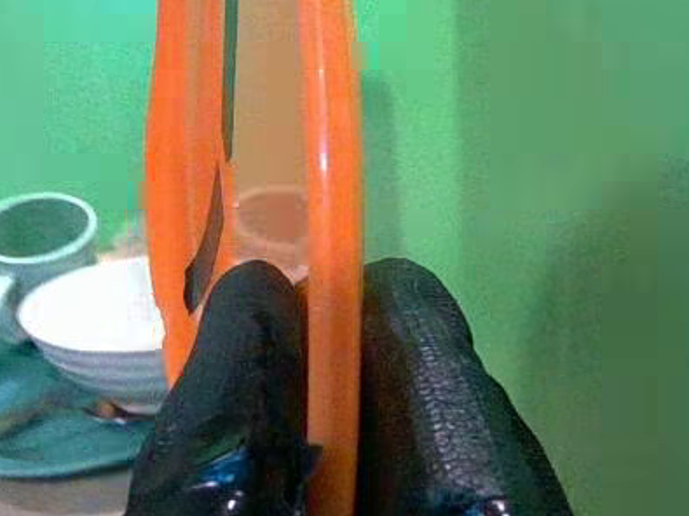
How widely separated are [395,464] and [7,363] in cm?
46.9

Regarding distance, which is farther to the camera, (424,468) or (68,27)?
(68,27)

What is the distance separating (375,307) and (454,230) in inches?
11.64

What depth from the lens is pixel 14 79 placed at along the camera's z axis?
2.019ft

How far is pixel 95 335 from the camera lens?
17.26 inches

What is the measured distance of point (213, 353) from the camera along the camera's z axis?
2.74 inches

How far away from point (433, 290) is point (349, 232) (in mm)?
15

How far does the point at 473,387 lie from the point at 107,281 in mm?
430

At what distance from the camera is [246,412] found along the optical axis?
6.2cm

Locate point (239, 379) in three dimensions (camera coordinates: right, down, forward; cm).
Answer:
(-1.0, 1.1, 6.5)

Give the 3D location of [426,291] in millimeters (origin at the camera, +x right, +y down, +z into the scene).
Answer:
(9, 4, 79)

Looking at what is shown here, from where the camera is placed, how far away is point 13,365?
0.467 metres

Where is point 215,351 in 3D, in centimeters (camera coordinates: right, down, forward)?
(-1.3, 0.9, 7.0)

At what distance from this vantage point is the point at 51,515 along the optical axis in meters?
0.349

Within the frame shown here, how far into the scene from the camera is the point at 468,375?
0.070 meters

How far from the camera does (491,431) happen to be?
0.065 m

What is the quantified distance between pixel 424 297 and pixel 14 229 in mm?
474

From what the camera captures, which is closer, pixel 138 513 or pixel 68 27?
pixel 138 513

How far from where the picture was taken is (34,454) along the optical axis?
1.269ft

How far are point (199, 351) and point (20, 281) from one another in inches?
16.27
